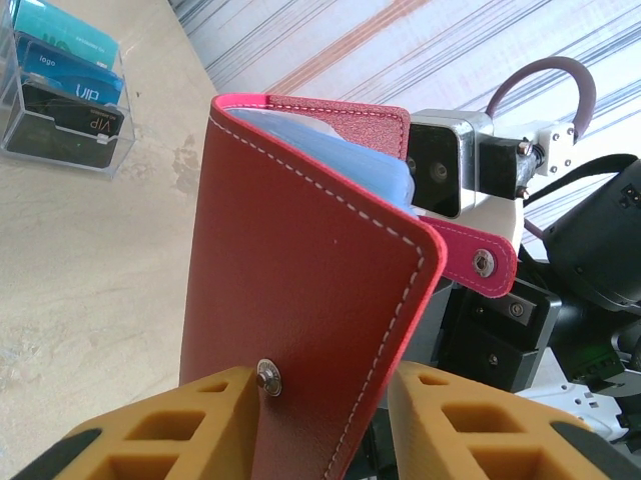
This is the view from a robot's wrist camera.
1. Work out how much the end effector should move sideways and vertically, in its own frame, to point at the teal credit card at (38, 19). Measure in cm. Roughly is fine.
23 left and 9 up
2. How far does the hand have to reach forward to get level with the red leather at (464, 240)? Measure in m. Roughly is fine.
0.06
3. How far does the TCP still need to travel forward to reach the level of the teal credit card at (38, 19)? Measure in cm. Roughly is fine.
29
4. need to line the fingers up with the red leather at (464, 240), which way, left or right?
right
